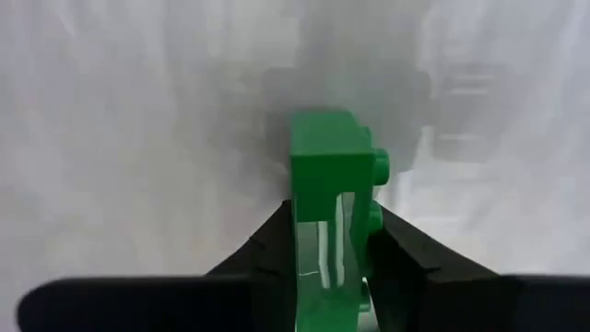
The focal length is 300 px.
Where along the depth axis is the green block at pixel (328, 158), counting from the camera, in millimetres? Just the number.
66
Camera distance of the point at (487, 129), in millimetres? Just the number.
92
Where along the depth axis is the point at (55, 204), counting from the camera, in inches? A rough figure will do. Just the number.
5
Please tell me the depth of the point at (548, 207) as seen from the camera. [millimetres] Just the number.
101
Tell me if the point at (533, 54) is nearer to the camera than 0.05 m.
No.
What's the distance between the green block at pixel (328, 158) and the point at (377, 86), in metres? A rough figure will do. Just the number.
0.04
